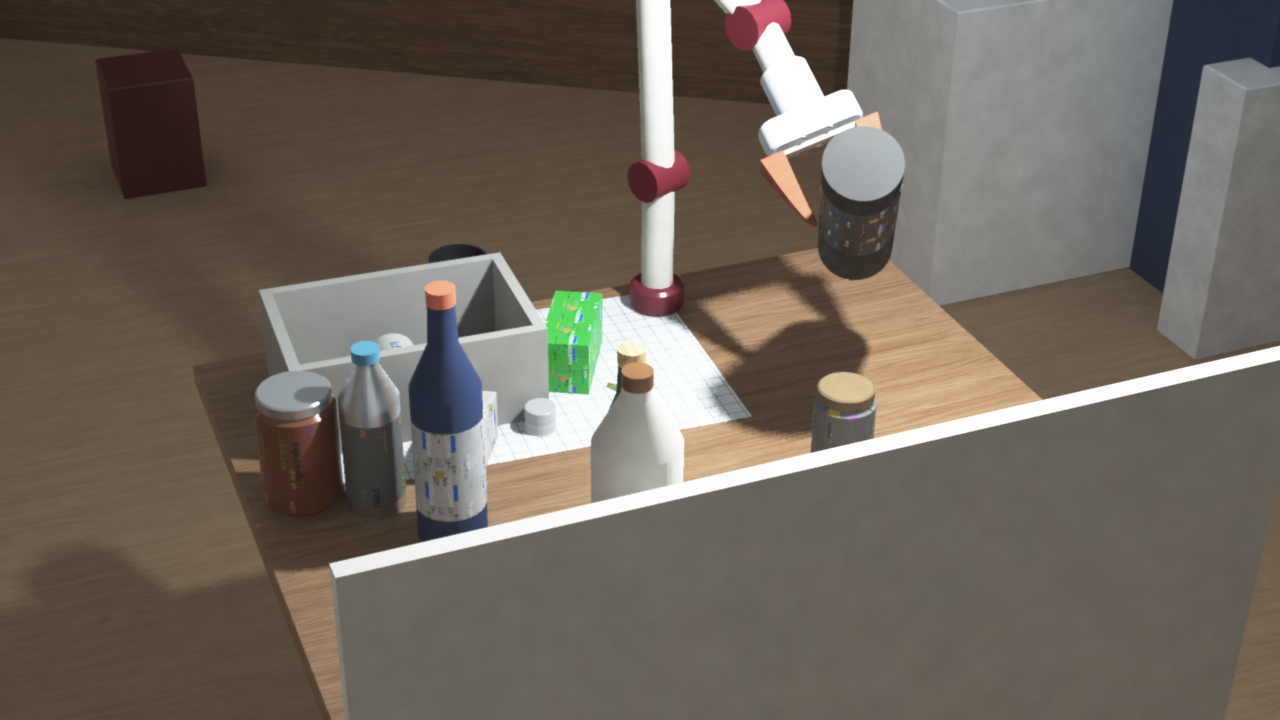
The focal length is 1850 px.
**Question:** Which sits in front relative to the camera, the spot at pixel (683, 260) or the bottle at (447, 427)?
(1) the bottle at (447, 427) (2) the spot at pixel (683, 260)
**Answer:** (1) the bottle at (447, 427)

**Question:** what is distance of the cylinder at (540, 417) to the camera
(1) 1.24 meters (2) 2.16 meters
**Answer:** (2) 2.16 meters

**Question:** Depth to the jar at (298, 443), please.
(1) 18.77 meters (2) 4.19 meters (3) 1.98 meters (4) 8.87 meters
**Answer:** (3) 1.98 meters

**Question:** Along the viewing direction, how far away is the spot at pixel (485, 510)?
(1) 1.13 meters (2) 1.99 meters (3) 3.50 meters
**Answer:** (2) 1.99 meters

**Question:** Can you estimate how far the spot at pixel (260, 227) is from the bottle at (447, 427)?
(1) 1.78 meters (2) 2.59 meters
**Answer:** (2) 2.59 meters

